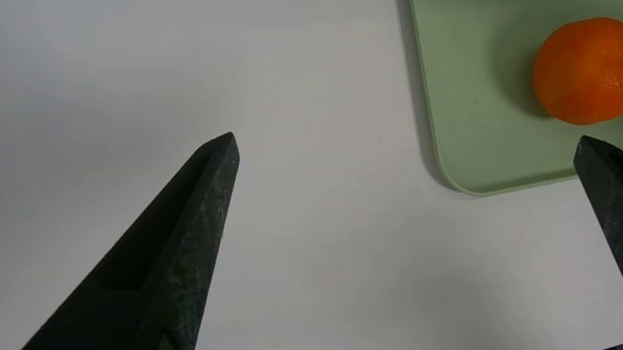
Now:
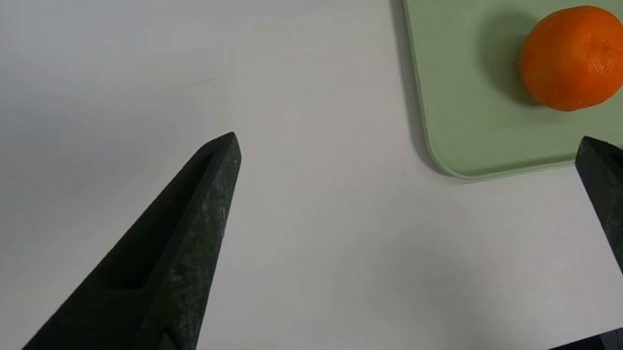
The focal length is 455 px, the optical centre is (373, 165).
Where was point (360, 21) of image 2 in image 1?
[369, 34]
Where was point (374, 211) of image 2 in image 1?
[383, 227]
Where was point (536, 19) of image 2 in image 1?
[549, 30]
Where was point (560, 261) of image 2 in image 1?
[573, 274]
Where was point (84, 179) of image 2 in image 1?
[97, 200]
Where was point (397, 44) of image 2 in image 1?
[406, 57]
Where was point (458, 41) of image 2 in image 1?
[469, 52]
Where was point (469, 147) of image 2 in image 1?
[480, 161]
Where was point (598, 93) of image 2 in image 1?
[612, 108]
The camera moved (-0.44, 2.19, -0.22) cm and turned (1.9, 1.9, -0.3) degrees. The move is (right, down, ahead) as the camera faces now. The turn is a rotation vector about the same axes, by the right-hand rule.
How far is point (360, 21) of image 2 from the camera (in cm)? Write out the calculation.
Same point in image 1: (369, 34)
Lens distortion: small
Without the rotation = (369, 34) rotated by (-1.9, -1.9, 0.3) degrees = (355, 50)
Disparity in y = 50 - 21 = 29 px
Pixels from centre = 50 - 165 = -115 px
Depth = (focal length · move down - pixels from centre · move ahead) / disparity = (455 · 2.19 - (-115) · (-0.22)) / 29 = (996.45 - 25.3) / 29 = 971.15 / 29 = 33.5 cm
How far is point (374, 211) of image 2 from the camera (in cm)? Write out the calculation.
Same point in image 1: (383, 227)
Lens distortion: small
Without the rotation = (383, 227) rotated by (-1.9, -1.9, 0.3) degrees = (368, 242)
Disparity in y = 242 - 211 = 31 px
Pixels from centre = 242 - 165 = 77 px
Depth = (focal length · move down - pixels from centre · move ahead) / disparity = (455 · 2.19 - 77 · (-0.22)) / 31 = (996.45 - (-16.94)) / 31 = 1013.39 / 31 = 32.7 cm
